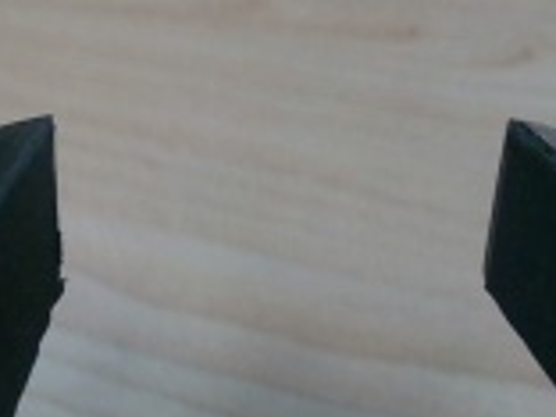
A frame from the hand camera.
(1) Can you tell me whether pixel (69, 33) or pixel (169, 304) is closer to the camera?
Solution: Pixel (169, 304)
(2) At what distance from the camera does pixel (76, 372) appear? Roughly is fine.
Solution: 16 centimetres
(3) What's the camera depth reading for pixel (190, 233)? Roughly is fine.
Solution: 19 centimetres
(4) Give me the depth of pixel (425, 155). Roughly is fine.
Solution: 21 centimetres
(5) I want to know how far pixel (294, 343) is from the camera. Roughly is fine.
Solution: 17 centimetres
(6) what depth is pixel (108, 379) at
Roughly is fine.
Solution: 16 centimetres
(7) Between pixel (190, 233) and pixel (425, 155), what's the distance? Roughly is fine.
Solution: 7 centimetres
